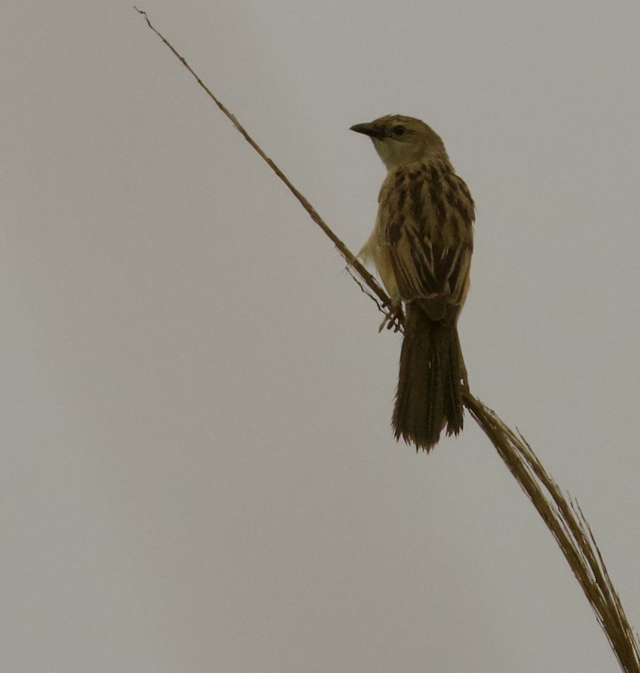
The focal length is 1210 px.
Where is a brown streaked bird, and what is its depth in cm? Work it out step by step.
Pixel: (421, 270)
Opposite edges: (410, 117), (433, 447)
Size in pixels = √((433 − 410)² + (447 − 117)²) = 331 px
True size ≈ 15.5 cm
Depth = focal length × true size ÷ size in pixels = 1210 × 15.5 ÷ 331 = 56.7 cm
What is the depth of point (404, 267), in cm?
56.1
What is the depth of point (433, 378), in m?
0.52
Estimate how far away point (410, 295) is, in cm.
55.0
